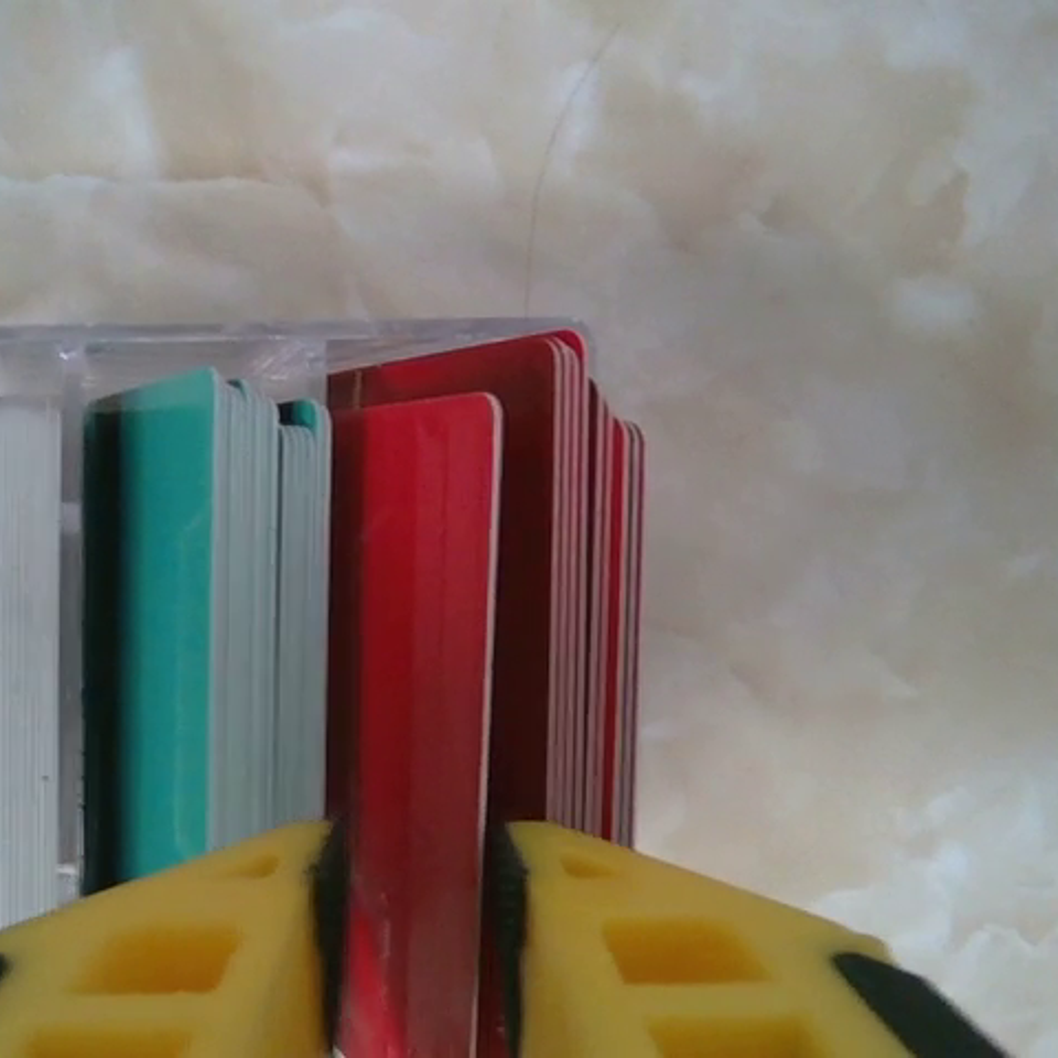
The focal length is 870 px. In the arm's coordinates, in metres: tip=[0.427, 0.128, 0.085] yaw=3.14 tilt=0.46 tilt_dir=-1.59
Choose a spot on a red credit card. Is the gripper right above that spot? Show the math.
Red credit card: pixel (419, 461)
Where the gripper would land: (422, 866)
Offset right in the picture ≈ 0.000 m
Offset up in the picture ≈ 0.044 m
Picture right, in the arm's axes = (cos(yaw), sin(yaw)) = (cos(3.14), sin(3.14)) = (-1.000, 0.002)
Picture up, in the arm's axes = (-sin(yaw), cos(yaw)) = (-0.002, -1.000)
Move = offset right × picture right + offset up × picture up = 0.000 × (-1.000, 0.002) + 0.044 × (-0.002, -1.000) = (0.000, -0.044) m
Target = tip + move = (0.427, 0.128) + (0.000, -0.044) = (0.427, 0.084) m
Length of the move = √(0.000² + (-0.044)²) = 0.044 m
Lined up (within 0.02 m)? 0.044 ≥ 0.02, so no
